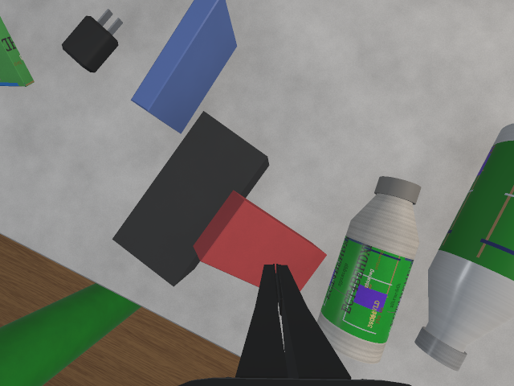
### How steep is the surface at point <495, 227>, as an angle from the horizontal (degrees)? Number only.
42

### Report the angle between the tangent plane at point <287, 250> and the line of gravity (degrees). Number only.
53

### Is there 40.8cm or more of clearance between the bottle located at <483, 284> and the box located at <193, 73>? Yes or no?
no

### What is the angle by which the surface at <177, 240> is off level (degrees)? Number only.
0

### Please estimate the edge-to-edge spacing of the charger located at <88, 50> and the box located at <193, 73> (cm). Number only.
7.9

